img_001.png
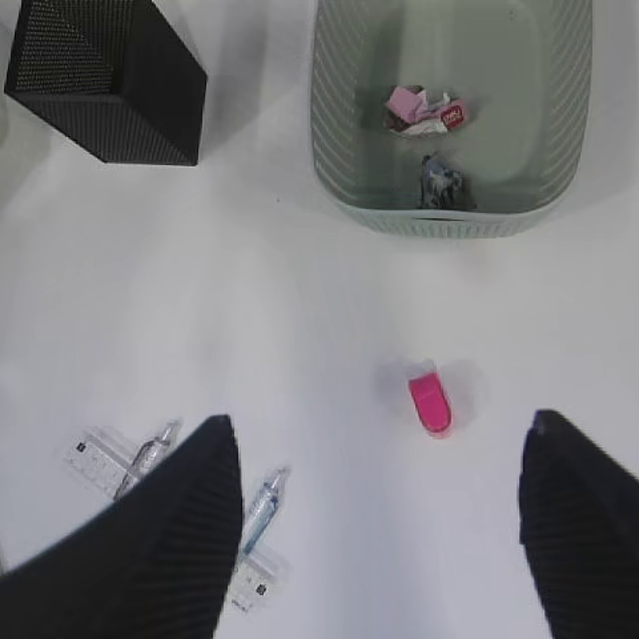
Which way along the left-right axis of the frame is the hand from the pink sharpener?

Left.

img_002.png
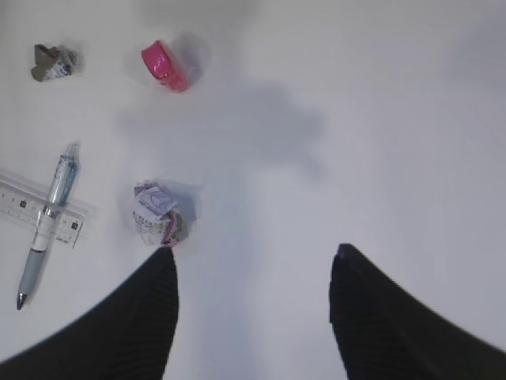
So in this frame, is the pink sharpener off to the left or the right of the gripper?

Left.

